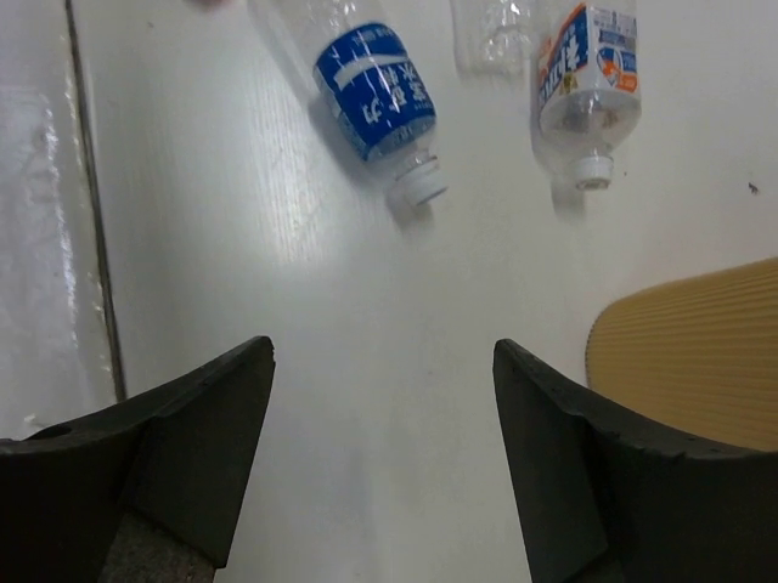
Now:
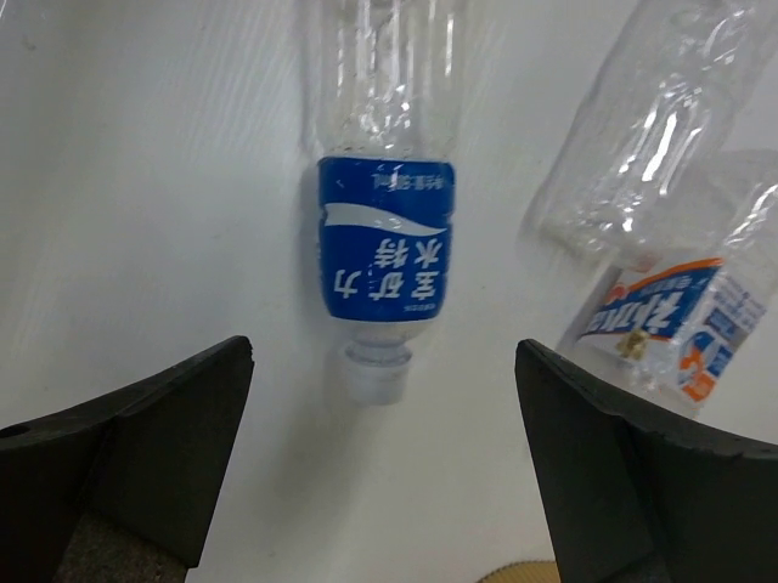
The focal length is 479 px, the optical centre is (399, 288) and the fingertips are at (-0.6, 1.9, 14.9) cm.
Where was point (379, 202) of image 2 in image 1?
[362, 52]
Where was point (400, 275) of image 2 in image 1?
[400, 88]
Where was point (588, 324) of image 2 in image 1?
[539, 104]
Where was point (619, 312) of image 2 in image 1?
[550, 80]
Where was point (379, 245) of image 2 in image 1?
[378, 75]
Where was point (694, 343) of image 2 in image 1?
[602, 57]
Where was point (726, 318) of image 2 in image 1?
[612, 34]
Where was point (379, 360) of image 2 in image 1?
[419, 163]
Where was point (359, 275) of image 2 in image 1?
[376, 101]
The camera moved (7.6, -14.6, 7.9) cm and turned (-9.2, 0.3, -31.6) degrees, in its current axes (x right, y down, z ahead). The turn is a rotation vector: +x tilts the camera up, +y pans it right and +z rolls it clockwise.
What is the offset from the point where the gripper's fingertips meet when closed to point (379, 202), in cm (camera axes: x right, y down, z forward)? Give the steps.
Same point in image 1: (362, 52)
Lens distortion: small
Corrected for the turn = (362, 52) rotated by (9.2, -0.3, 31.6) degrees = (520, -32)
Shift in y = -32 − 202 = -234 px
Pixels from centre = -32 − 288 = -320 px
Depth = (focal length × move down − pixels from centre × move ahead) ÷ shift = (479 × (-14.6) − (-320) × 7.9) ÷ (-234) = (-6993.4 − (-2528)) ÷ (-234) = -4465.4 ÷ (-234) = 19.1 cm
Right of the camera = (x − centre x) × depth ÷ focal length = (379 − 399) × 19.1 ÷ 479 = -0.8 cm
Down from the camera = (y − centre y) × depth ÷ focal length = (202 − 288) × 19.1 ÷ 479 = -3.4 cm
Offset = (right, down, depth) − fingertips = (-0.8, -3.4, 19.1) − (-0.6, 1.9, 14.9) = (-0.2, -5.3, 4.2) cm
Would closing now pinch that exact spot? no
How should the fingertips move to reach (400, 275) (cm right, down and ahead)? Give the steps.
Same point in image 1: (400, 88)
Lens distortion: small
Corrected for the turn = (400, 88) rotated by (9.2, -0.3, 31.6) degrees = (533, 28)
Shift in y = 28 − 275 = -247 px
Pixels from centre = 28 − 288 = -260 px
Depth = (focal length × move down − pixels from centre × move ahead) ÷ shift = (479 × (-14.6) − (-260) × 7.9) ÷ (-247) = (-6993.4 − (-2054)) ÷ (-247) = -4939.4 ÷ (-247) = 20.0 cm
Right of the camera = (x − centre x) × depth ÷ focal length = (400 − 399) × 20.0 ÷ 479 = 0.0 cm
Down from the camera = (y − centre y) × depth ÷ focal length = (275 − 288) × 20.0 ÷ 479 = -0.5 cm
Offset = (right, down, depth) − fingertips = (0.0, -0.5, 20.0) − (-0.6, 1.9, 14.9) = (0.6, -2.4, 5.1) cm
Would closing now pinch that exact spot? no
